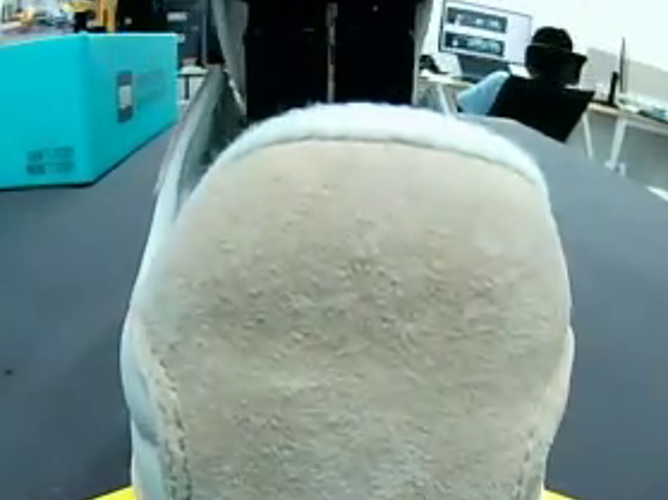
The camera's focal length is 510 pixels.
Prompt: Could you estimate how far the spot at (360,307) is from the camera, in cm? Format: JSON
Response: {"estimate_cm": 6.4}

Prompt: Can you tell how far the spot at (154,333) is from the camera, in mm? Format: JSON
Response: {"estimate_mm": 67}

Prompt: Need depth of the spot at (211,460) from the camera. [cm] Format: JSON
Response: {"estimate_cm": 6.4}

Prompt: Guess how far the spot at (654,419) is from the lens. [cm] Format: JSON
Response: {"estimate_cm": 17.6}

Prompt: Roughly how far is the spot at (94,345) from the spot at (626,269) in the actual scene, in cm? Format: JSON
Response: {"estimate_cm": 34.4}

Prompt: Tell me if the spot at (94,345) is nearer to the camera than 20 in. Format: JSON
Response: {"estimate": true}

